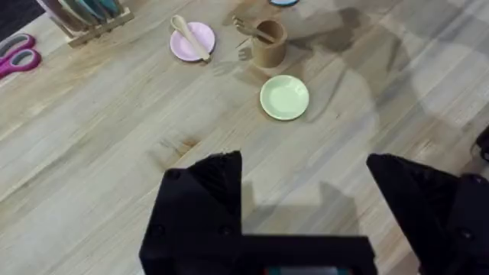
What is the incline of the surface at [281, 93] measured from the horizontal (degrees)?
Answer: 2
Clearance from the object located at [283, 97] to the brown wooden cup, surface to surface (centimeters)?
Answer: 2.2
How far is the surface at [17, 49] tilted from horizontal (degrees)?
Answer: 8
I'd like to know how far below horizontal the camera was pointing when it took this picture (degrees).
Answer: 72
